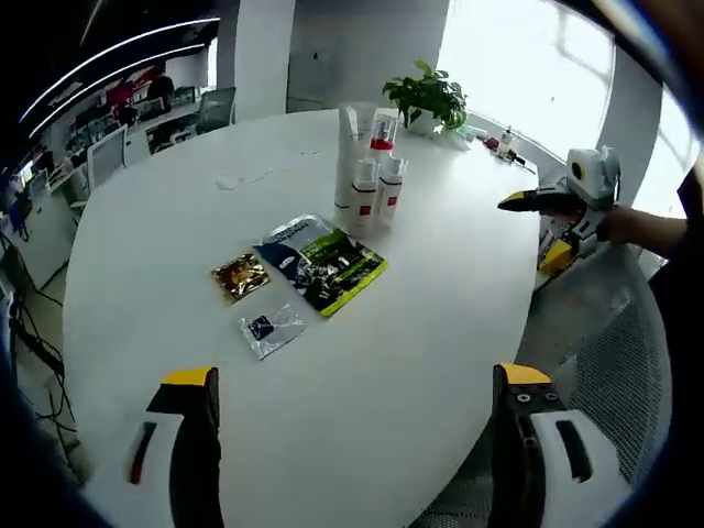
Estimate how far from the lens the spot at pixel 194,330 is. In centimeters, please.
20.7 centimeters
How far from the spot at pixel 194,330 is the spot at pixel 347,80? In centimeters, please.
319.7 centimeters
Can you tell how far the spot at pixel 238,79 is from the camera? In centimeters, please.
172.7 centimeters
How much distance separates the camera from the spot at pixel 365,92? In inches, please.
90.6 inches
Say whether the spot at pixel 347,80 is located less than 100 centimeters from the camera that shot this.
no
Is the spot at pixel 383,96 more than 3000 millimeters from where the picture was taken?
no
